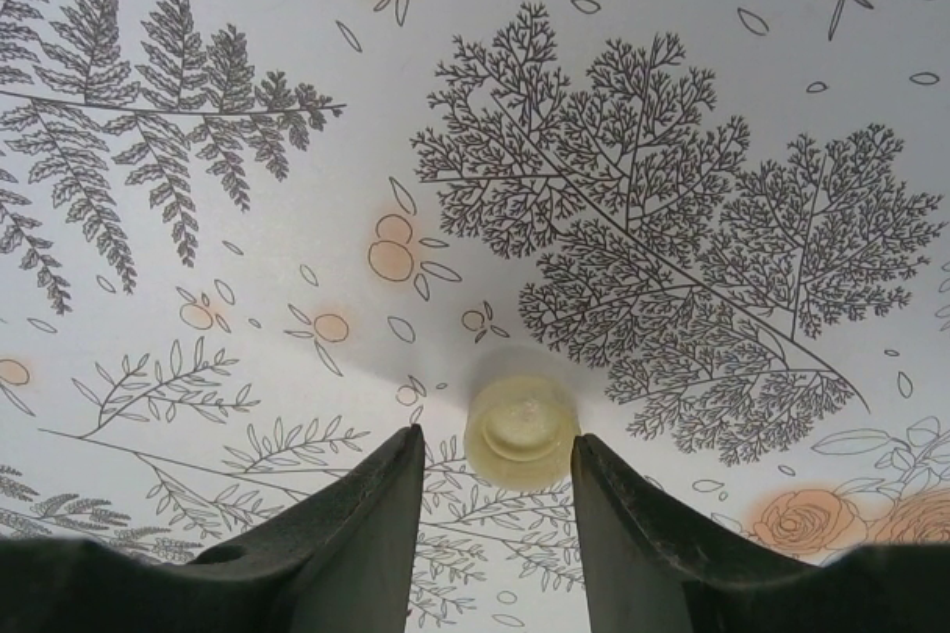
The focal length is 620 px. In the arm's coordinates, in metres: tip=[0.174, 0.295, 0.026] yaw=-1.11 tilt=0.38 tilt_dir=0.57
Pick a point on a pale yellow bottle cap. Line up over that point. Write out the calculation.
Pale yellow bottle cap: at (522, 427)
Spot straight below the gripper: (498, 416)
Gap right in the picture ≈ 0.006 m
Gap up in the picture ≈ -0.004 m
Picture right, in the arm's axes = (cos(yaw), sin(yaw)) = (cos(-1.11), sin(-1.11)) = (0.445, -0.896)
Picture up, in the arm's axes = (-sin(yaw), cos(yaw)) = (0.896, 0.445)
Move = gap right · picture right + gap up · picture up = 0.006 · (0.445, -0.896) + (-0.004) · (0.896, 0.445) = (-0.001, -0.007) m
New position = tip + move = (0.174, 0.295) + (-0.001, -0.007) = (0.173, 0.288) m
Distance to move = √((-0.001)² + (-0.007)²) = 0.007 m
Lined up before moving (within 0.02 m)? 0.007 < 0.02, so yes
